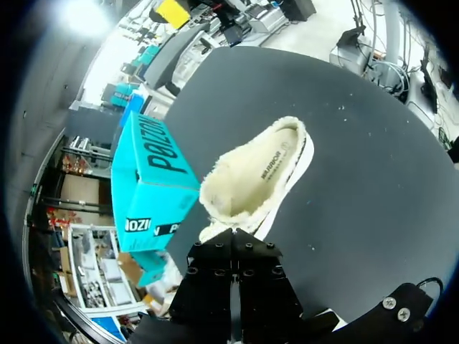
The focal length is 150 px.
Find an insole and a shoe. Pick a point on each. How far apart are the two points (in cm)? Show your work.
Insole: at (260, 165), depth ~ 23.7 cm
Shoe: at (263, 185), depth ~ 23.5 cm
Gap across the image ~ 3.3 cm
Depth gap = 23.7 - 23.5 = 0.2 cm
Distance = sqrt(gap across the image**2 + depth gap**2) = sqrt(3.3**2 + 0.2**2) = 3.3 cm
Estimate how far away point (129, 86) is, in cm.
120.3
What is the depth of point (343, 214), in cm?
17.7
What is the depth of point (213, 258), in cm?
7.5
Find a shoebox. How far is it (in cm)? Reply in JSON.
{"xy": [155, 184], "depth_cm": 25.2}
